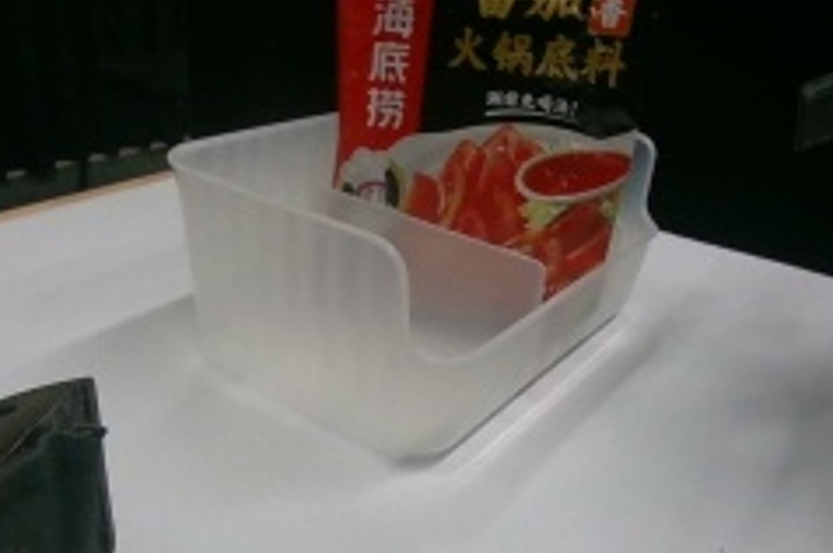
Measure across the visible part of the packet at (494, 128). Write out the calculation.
True size ≈ 13.5 cm
Edges: (342, 126), (632, 131)
Size in the image = √((632 − 342)² + (131 − 126)²) = 290 px
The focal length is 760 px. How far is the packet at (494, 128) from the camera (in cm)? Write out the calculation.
Distance from the camera = focal length × true size / size in the image = 760 × 13.5 / 290 = 35.4 cm
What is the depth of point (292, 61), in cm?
145.5
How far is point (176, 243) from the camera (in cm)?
45.9
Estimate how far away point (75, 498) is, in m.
0.085
